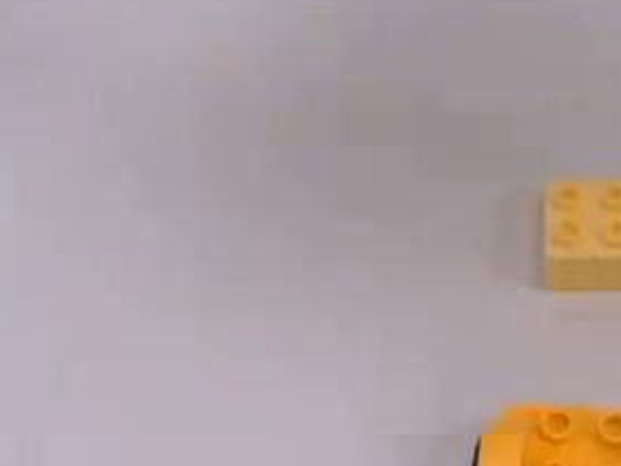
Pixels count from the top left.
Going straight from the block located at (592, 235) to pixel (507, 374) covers 0.055 m.
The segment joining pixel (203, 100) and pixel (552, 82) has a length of 0.155 m.
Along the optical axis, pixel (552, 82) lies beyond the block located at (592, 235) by 0.082 m.
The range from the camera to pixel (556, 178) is 0.328 m.
